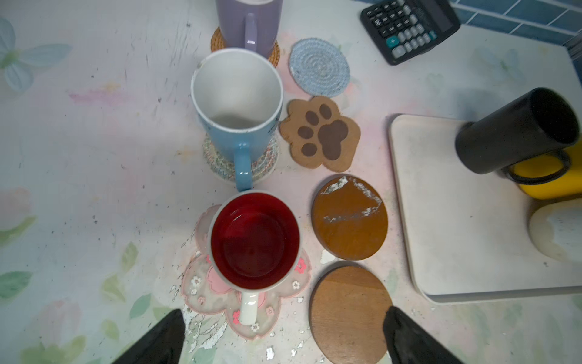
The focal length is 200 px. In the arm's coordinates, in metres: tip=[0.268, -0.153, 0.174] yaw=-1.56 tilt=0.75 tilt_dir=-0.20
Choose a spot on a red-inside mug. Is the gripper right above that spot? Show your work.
Red-inside mug: pixel (253, 233)
Spot straight below the gripper: (262, 289)
Offset right in the image ≈ -0.005 m
Offset up in the image ≈ 0.051 m
Image right, in the arm's axes = (cos(yaw), sin(yaw)) = (cos(-1.56), sin(-1.56)) = (0.011, -1.000)
Image up, in the arm's axes = (-sin(yaw), cos(yaw)) = (1.000, 0.011)
Move = offset right * image right + offset up * image up = -0.005 * (0.011, -1.000) + 0.051 * (1.000, 0.011) = (0.051, 0.006) m
New position = tip + move = (0.268, -0.153) + (0.051, 0.006) = (0.319, -0.147) m
Length of the move = sqrt(0.051^2 + 0.006^2) = 0.051 m
Lined up (within 0.02 m)? 0.051 >= 0.02, so no
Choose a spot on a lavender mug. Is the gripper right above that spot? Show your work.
Lavender mug: pixel (249, 19)
Spot straight below the gripper: (262, 289)
Offset right in the image ≈ -0.022 m
Offset up in the image ≈ 0.278 m
Image right, in the arm's axes = (cos(yaw), sin(yaw)) = (cos(-1.56), sin(-1.56)) = (0.011, -1.000)
Image up, in the arm's axes = (-sin(yaw), cos(yaw)) = (1.000, 0.011)
Move = offset right * image right + offset up * image up = -0.022 * (0.011, -1.000) + 0.278 * (1.000, 0.011) = (0.278, 0.025) m
New position = tip + move = (0.268, -0.153) + (0.278, 0.025) = (0.546, -0.128) m
Length of the move = sqrt(0.278^2 + 0.025^2) = 0.279 m
Lined up (within 0.02 m)? 0.279 >= 0.02, so no
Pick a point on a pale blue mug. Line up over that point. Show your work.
Pale blue mug: pixel (237, 85)
Spot straight below the gripper: (262, 289)
Offset right in the image ≈ -0.032 m
Offset up in the image ≈ 0.194 m
Image right, in the arm's axes = (cos(yaw), sin(yaw)) = (cos(-1.56), sin(-1.56)) = (0.011, -1.000)
Image up, in the arm's axes = (-sin(yaw), cos(yaw)) = (1.000, 0.011)
Move = offset right * image right + offset up * image up = -0.032 * (0.011, -1.000) + 0.194 * (1.000, 0.011) = (0.194, 0.034) m
New position = tip + move = (0.268, -0.153) + (0.194, 0.034) = (0.462, -0.119) m
Length of the move = sqrt(0.194^2 + 0.034^2) = 0.197 m
Already lined up (within 0.02 m)? 0.197 >= 0.02, so no
